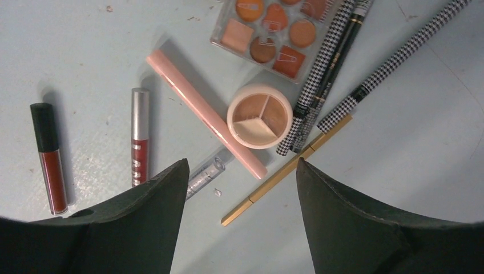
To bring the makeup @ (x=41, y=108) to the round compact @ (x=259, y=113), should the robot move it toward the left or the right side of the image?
right
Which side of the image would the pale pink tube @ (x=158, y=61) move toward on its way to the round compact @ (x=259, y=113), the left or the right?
right
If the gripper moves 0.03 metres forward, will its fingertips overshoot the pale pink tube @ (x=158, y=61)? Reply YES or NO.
NO
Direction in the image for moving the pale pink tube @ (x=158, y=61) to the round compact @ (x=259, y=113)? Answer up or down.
down
